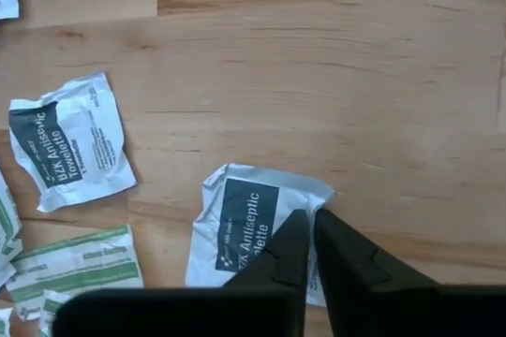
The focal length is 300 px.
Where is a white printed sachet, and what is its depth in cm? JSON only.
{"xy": [66, 134], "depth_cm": 12.4}
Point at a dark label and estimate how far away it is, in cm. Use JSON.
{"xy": [37, 131], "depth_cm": 12.6}
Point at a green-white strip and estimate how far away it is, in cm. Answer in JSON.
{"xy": [106, 234], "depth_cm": 12.9}
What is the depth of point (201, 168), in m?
0.117
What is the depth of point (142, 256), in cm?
12.7
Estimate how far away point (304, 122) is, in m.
0.106
